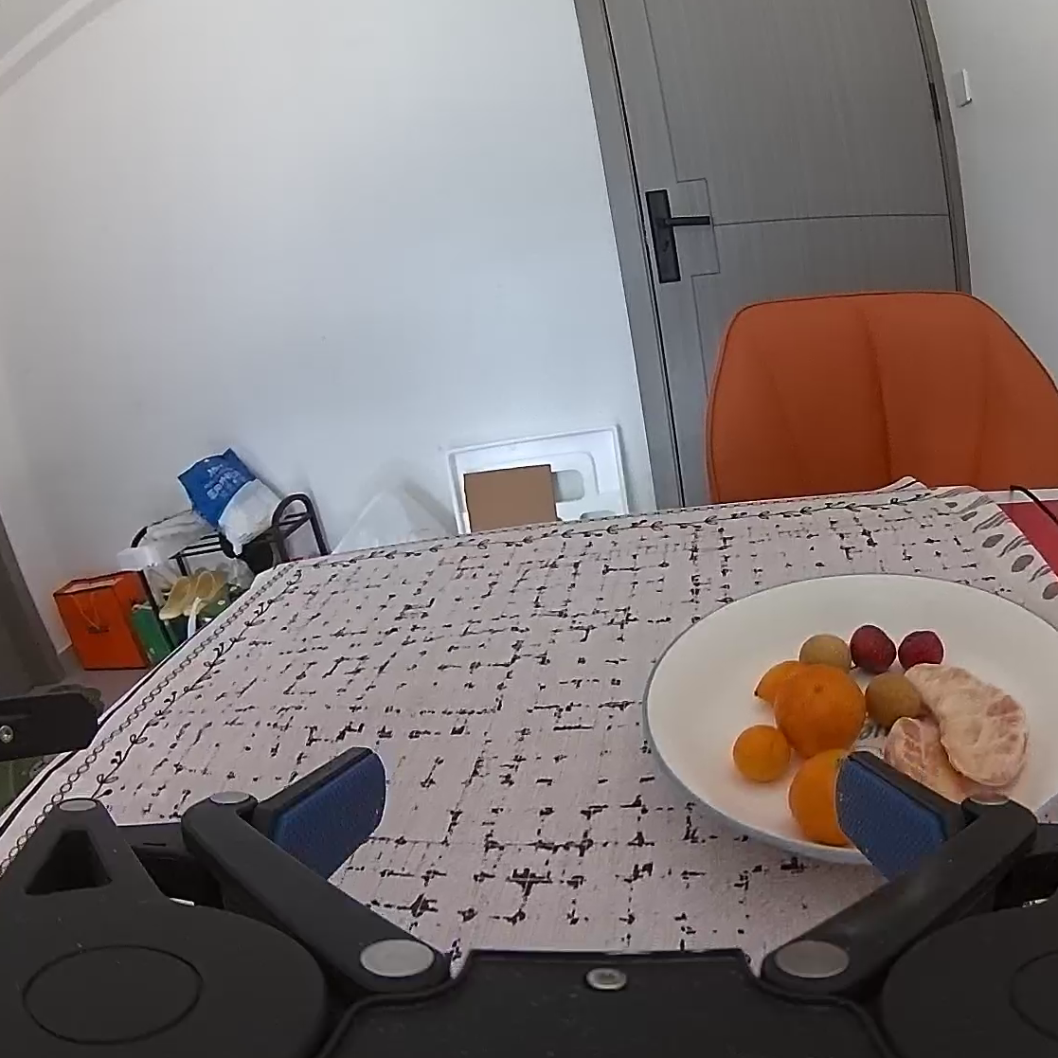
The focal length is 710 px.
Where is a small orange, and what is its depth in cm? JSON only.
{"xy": [762, 753], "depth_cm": 28.7}
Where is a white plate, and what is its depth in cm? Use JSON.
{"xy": [699, 702], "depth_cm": 33.1}
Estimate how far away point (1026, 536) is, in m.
0.472
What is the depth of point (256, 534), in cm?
184.1
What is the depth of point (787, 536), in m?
0.520
